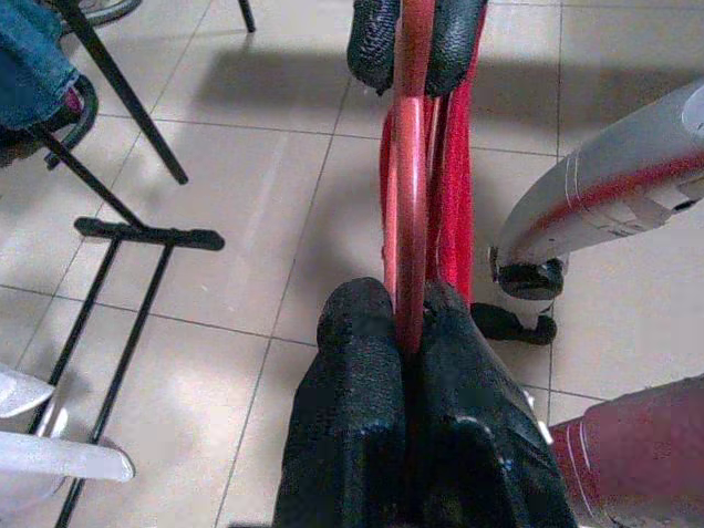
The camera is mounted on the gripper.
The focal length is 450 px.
[INFO] range to the point at 124,96: 86 centimeters
[INFO] straight-line distance the point at 124,96 to the point at 227,475: 75 centimeters
[INFO] the point at 674,187 vs the point at 216,248 farther: the point at 216,248
[INFO] the point at 258,215 → the point at 672,121 length: 87 centimeters
[INFO] the point at 672,121 depth value: 32 centimeters
